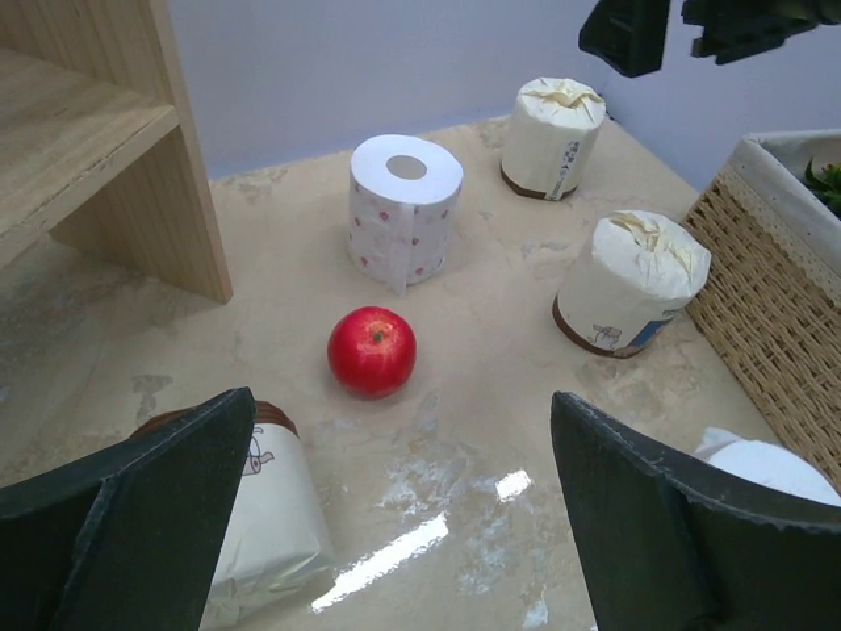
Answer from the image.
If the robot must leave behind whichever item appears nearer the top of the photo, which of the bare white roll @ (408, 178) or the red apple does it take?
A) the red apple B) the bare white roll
A) the red apple
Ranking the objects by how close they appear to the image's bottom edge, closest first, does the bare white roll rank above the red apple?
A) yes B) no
B) no
